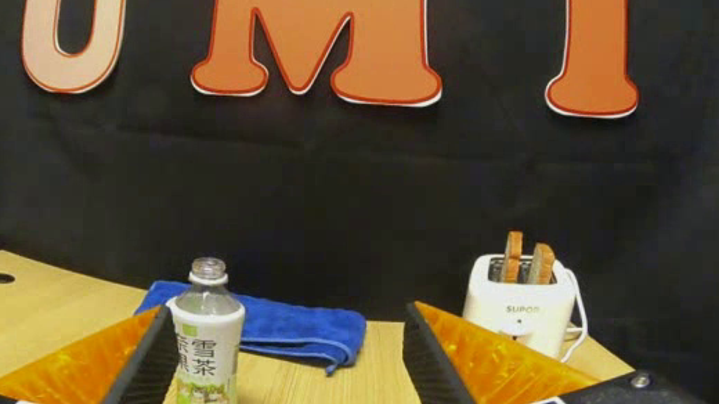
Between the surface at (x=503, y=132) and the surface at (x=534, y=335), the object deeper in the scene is the surface at (x=503, y=132).
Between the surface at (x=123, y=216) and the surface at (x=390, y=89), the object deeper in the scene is the surface at (x=123, y=216).
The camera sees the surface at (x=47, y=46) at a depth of 61.0 centimeters.
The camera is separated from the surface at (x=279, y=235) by 64.8 centimeters.
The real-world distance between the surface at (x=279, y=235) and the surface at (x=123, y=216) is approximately 27.3 centimeters.
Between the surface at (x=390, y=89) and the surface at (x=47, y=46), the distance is 61.7 centimeters.
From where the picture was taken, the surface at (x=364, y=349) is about 58.6 centimeters away.
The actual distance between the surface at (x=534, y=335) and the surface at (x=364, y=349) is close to 24.6 centimeters.
